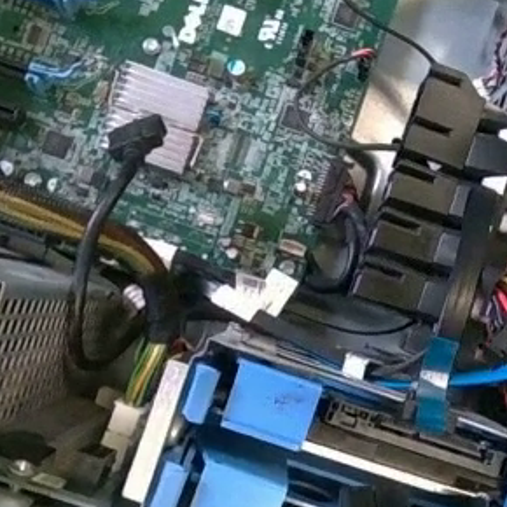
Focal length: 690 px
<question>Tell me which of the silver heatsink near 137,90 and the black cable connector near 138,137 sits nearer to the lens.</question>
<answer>the black cable connector</answer>
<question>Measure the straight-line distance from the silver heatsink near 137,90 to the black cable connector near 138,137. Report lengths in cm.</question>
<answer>6.4 cm</answer>
